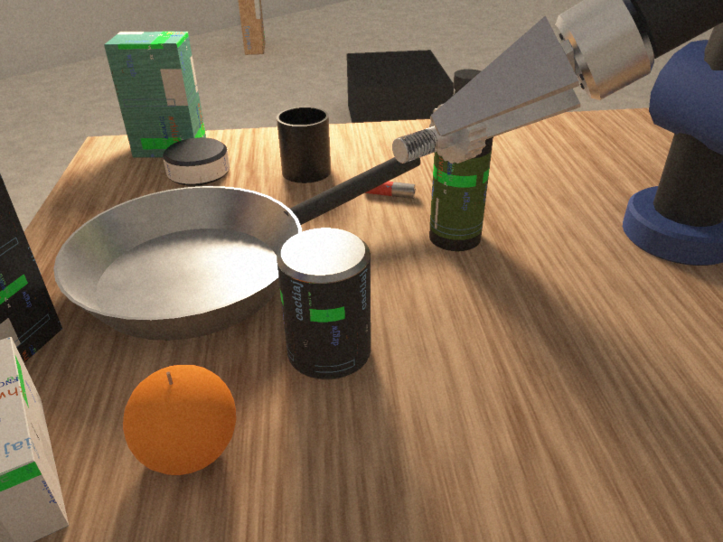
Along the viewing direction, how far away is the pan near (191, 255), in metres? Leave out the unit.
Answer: 0.659
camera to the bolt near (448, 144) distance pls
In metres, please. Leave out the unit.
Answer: 0.472
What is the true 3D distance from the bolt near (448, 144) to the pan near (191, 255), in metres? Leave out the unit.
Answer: 0.327
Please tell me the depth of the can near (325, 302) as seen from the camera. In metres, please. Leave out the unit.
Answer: 0.456
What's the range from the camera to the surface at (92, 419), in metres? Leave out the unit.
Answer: 0.479
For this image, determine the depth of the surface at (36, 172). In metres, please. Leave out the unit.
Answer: 2.224
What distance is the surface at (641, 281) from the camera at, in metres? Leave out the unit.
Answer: 0.616
